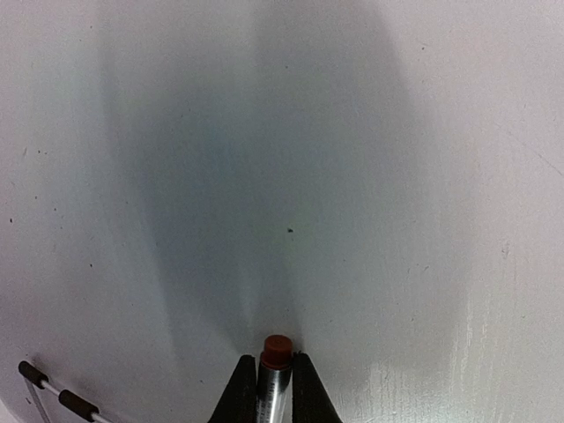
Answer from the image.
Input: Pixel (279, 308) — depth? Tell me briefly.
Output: In camera coordinates, pixel (279, 308) has a depth of 0.094 m.
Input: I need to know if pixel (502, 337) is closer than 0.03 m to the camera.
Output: No.
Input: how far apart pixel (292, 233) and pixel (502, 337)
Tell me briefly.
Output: Between pixel (292, 233) and pixel (502, 337), the distance is 0.083 m.
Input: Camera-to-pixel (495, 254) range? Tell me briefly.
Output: Along the camera's viewing axis, pixel (495, 254) is 0.076 m out.
